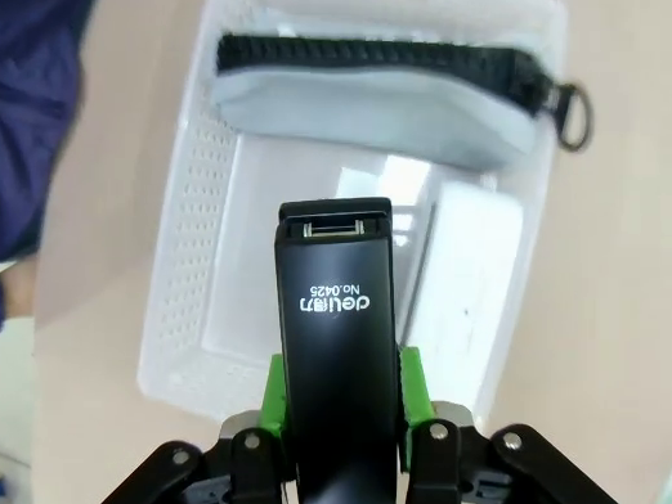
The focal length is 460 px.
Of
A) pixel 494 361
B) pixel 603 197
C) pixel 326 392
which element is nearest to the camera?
pixel 326 392

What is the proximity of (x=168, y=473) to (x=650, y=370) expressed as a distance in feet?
1.219

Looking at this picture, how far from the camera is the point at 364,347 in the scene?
0.367 ft

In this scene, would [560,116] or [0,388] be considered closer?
[560,116]

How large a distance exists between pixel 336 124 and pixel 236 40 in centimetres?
7.9

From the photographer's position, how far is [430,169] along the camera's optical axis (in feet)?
1.039

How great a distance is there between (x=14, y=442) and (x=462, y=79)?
175.7 cm

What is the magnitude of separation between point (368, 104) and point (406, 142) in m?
0.041

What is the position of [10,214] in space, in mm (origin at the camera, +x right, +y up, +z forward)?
(-275, 34, 327)

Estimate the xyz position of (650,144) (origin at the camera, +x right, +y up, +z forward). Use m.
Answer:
(0.247, 0.085, 0.301)

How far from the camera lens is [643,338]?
0.311m

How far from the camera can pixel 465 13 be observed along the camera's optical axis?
0.270m

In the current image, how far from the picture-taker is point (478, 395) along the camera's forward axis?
0.244 m

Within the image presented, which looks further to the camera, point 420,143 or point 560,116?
point 420,143

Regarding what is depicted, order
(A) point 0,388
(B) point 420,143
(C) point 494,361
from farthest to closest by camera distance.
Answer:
1. (A) point 0,388
2. (B) point 420,143
3. (C) point 494,361

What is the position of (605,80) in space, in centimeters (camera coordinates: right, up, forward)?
(20.9, 13.3, 30.1)

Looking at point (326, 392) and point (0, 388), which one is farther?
point (0, 388)

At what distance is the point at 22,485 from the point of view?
1.276 meters

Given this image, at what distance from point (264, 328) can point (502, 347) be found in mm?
174

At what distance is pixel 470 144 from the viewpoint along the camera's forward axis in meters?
0.256

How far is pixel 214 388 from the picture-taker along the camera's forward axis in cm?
29.7

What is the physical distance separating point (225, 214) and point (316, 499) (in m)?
0.252

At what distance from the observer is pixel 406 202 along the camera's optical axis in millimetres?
321
